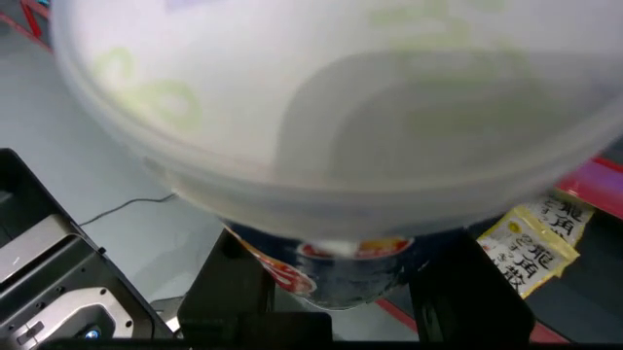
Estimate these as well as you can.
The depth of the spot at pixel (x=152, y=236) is 1.27m.
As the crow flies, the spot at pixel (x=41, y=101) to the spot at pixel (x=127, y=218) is 0.97m.
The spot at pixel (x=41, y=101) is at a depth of 1.70m.
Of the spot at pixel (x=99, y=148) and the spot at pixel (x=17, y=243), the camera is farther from the spot at pixel (x=99, y=148).
